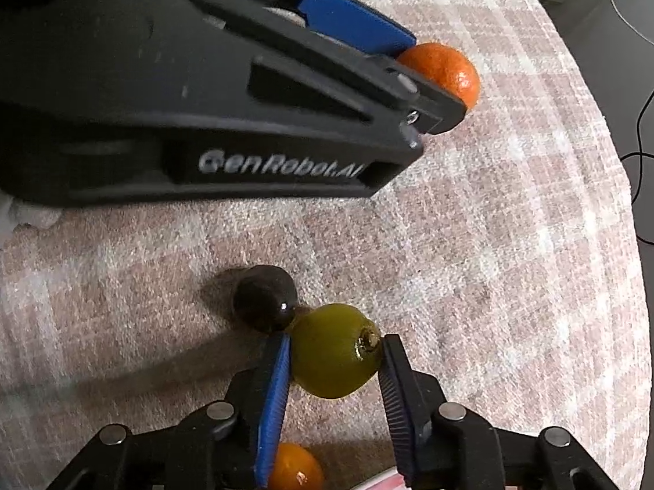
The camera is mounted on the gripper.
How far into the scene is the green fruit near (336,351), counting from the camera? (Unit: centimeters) 10.9 cm
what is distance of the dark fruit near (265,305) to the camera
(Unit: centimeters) 12.0 cm
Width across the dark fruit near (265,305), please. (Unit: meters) 0.023 m
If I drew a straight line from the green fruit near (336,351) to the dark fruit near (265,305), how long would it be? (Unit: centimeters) 2.9 cm
